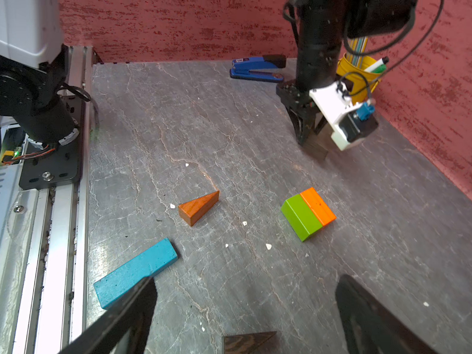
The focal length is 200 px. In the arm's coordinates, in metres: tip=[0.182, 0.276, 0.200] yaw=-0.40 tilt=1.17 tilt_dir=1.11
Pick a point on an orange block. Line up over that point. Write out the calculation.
Orange block: pixel (325, 214)
Going straight down, the gripper lands at: (218, 330)
Gap right in the image ≈ 0.153 m
Gap up in the image ≈ 0.139 m
Image right, in the arm's axes = (cos(yaw), sin(yaw)) = (cos(-0.40), sin(-0.40)) = (0.921, -0.389)
Image up, in the arm's axes = (-sin(yaw), cos(yaw)) = (0.389, 0.921)
Move = gap right * image right + gap up * image up = 0.153 * (0.921, -0.389) + 0.139 * (0.389, 0.921) = (0.195, 0.069) m
Target = tip + move = (0.182, 0.276) + (0.195, 0.069) = (0.377, 0.345) m
Length of the move = sqrt(0.195^2 + 0.069^2) = 0.207 m
Lined up before moving (within 0.02 m)? 0.207 >= 0.02, so no
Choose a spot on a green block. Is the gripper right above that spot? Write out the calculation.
Green block: pixel (301, 217)
Going straight down, the gripper lands at: (218, 330)
Gap right in the image ≈ 0.112 m
Gap up in the image ≈ 0.131 m
Image right, in the arm's axes = (cos(yaw), sin(yaw)) = (cos(-0.40), sin(-0.40)) = (0.921, -0.389)
Image up, in the arm's axes = (-sin(yaw), cos(yaw)) = (0.389, 0.921)
Move = gap right * image right + gap up * image up = 0.112 * (0.921, -0.389) + 0.131 * (0.389, 0.921) = (0.154, 0.077) m
Target = tip + move = (0.182, 0.276) + (0.154, 0.077) = (0.336, 0.353) m
Length of the move = sqrt(0.154^2 + 0.077^2) = 0.172 m
Lined up (within 0.02 m)? 0.172 >= 0.02, so no
